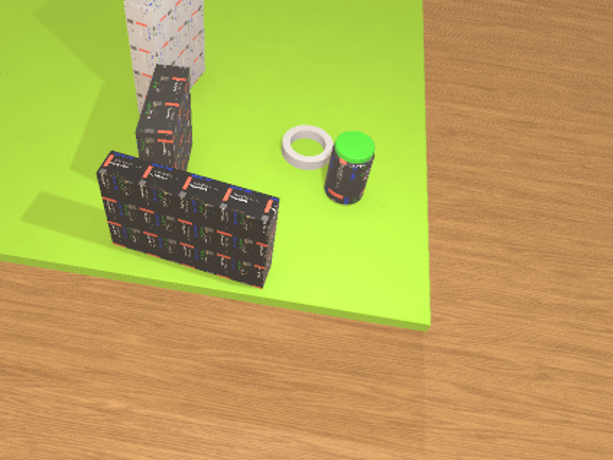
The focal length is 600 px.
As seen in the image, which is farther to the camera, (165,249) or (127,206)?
(165,249)

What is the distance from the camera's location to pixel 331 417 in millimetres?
1590

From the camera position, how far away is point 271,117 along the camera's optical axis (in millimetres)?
1316

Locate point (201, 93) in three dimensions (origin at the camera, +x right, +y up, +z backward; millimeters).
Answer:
(-241, 313, -1338)

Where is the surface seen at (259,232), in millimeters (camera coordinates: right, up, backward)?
(-74, -3, -926)

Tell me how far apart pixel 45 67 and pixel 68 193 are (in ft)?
1.281

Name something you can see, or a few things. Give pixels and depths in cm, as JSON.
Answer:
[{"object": "box", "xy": [166, 119], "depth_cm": 99.3}, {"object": "jar", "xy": [349, 167], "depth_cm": 109.8}]

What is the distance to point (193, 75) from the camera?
1.326 m

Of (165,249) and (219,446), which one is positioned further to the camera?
(219,446)

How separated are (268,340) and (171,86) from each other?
34.32 inches

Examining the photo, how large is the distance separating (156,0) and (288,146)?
0.386 meters

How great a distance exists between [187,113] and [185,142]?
0.189 feet

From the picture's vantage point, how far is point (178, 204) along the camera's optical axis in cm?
92.5

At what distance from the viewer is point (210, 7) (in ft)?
5.034

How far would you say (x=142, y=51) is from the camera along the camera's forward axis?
3.687 feet

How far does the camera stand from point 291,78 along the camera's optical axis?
1402mm

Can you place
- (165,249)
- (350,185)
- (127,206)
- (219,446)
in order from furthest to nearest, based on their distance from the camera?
(219,446) > (350,185) > (165,249) > (127,206)

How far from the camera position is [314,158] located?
1226mm
